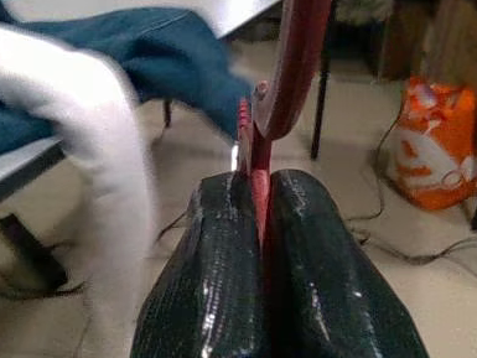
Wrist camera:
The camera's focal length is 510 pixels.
<question>I need the length of the orange-and-white bag at column 433, row 169.
A: 0.17 metres
B: 0.34 metres</question>
<answer>B: 0.34 metres</answer>
